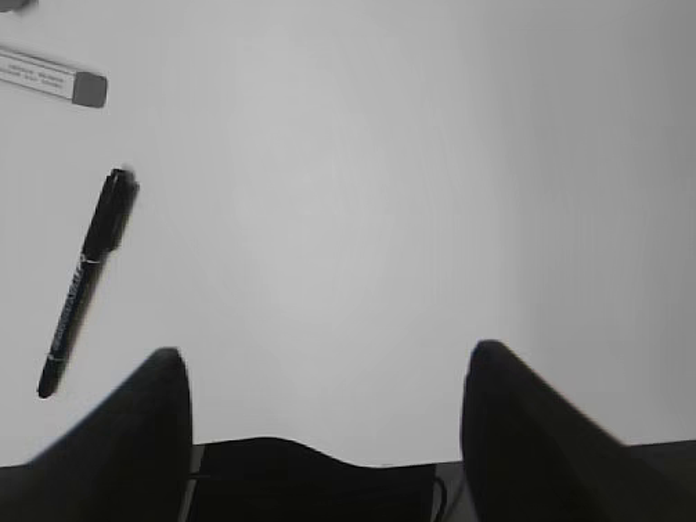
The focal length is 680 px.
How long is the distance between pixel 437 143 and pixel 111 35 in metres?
0.163

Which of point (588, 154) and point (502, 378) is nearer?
point (502, 378)

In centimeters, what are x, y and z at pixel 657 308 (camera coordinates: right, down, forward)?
(13.7, 2.1, 30.6)

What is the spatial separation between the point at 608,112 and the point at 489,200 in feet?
0.198

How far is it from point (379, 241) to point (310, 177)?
0.146 feet

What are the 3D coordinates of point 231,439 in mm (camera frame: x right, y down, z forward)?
(-63, 97, 368)

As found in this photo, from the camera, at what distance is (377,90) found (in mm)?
304

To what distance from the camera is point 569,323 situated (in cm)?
31.5

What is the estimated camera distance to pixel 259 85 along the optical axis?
1.029 feet

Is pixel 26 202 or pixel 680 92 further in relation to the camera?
pixel 26 202

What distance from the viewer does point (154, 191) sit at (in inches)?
13.28

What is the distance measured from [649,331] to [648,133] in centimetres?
8.8

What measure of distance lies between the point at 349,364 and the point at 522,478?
0.826 ft

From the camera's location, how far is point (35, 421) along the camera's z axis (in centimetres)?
39.0

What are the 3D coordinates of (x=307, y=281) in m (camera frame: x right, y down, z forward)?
(-0.020, 0.010, 0.334)

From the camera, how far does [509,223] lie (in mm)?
308

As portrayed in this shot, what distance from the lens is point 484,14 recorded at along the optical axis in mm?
288

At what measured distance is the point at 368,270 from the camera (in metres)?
0.326

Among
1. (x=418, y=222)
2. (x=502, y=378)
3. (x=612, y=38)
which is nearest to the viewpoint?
(x=502, y=378)

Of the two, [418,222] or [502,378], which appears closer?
[502,378]

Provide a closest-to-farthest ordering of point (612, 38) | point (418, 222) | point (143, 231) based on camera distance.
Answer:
point (612, 38) < point (418, 222) < point (143, 231)

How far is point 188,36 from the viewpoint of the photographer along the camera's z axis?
31.4 cm

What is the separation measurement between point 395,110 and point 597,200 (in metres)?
0.097
